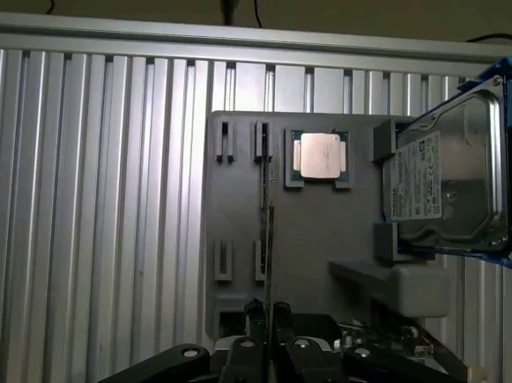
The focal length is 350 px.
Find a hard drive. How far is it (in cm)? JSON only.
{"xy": [446, 173], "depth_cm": 23.0}
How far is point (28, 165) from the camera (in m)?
0.33
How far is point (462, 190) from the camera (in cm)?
21.5
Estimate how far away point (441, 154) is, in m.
0.23
